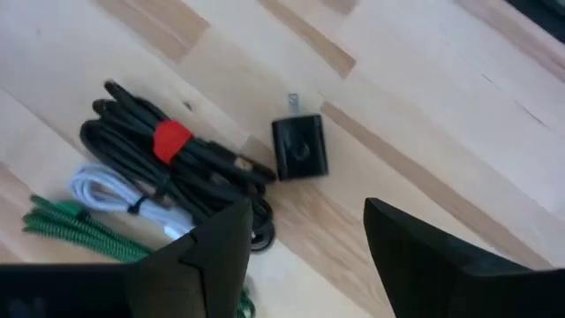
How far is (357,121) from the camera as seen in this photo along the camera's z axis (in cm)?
20.2

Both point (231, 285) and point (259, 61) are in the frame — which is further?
point (259, 61)

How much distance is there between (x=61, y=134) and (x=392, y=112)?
0.795 feet

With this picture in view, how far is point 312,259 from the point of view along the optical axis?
20.2 cm

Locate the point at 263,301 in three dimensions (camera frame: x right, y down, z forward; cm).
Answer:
(-1.5, 9.9, 20.2)

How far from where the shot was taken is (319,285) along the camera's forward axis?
201mm

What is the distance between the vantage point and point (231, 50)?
20.7 centimetres

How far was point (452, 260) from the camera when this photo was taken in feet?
0.201

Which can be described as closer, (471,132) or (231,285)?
(231,285)

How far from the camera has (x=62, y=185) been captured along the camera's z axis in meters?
0.209

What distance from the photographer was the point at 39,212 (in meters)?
0.195

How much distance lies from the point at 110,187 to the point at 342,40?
19.3 centimetres

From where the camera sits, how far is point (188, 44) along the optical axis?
20.8 centimetres

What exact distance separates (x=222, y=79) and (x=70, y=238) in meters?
0.152

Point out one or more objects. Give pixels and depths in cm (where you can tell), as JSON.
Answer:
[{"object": "white cord", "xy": [107, 191]}, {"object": "green cord", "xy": [67, 231]}, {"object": "black plug", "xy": [300, 147], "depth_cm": 17.1}]

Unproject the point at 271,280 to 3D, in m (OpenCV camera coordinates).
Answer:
(-0.009, 0.084, 0.202)

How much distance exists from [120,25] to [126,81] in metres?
0.043
